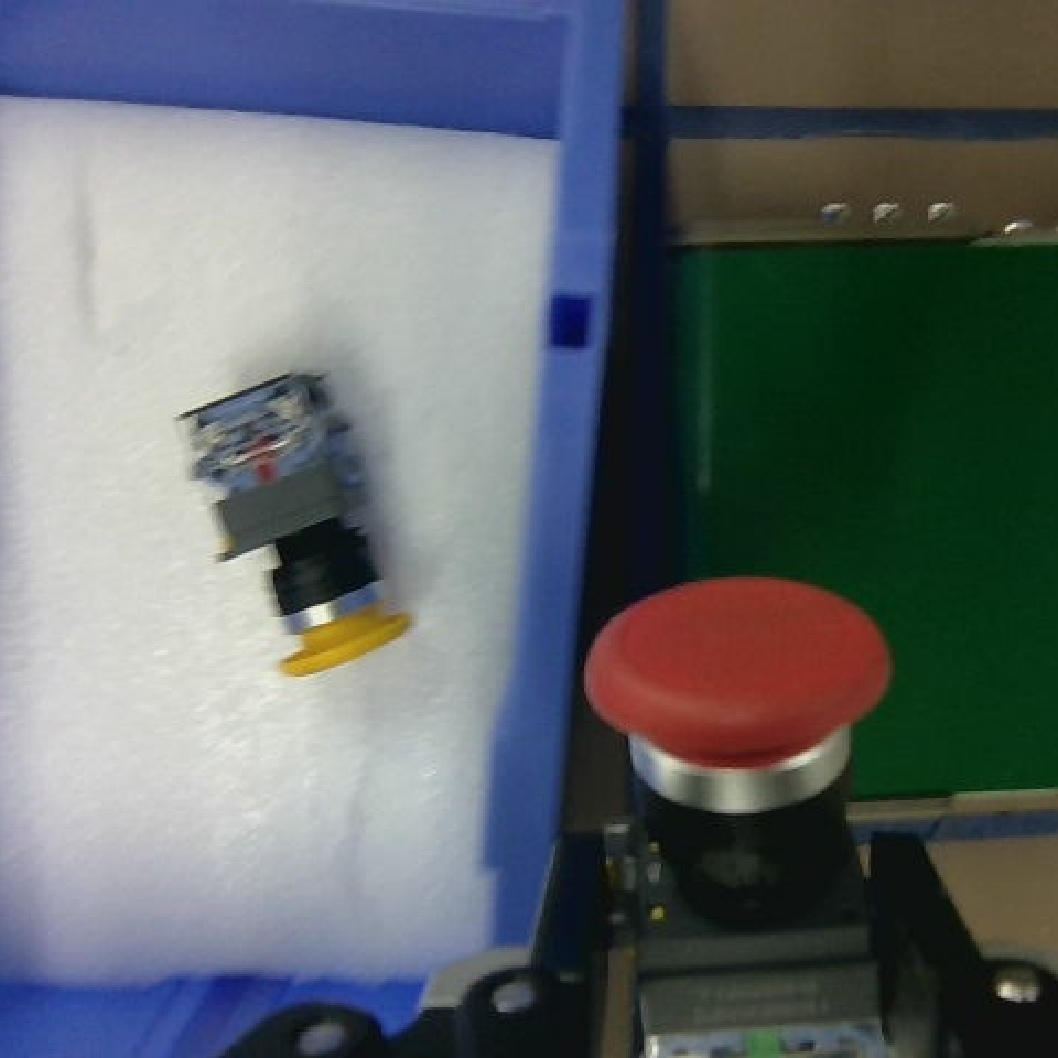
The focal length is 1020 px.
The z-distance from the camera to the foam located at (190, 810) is 31.3 centimeters.
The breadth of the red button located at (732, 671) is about 4.2 centimeters.
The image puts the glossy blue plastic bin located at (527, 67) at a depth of 25.1 centimeters.
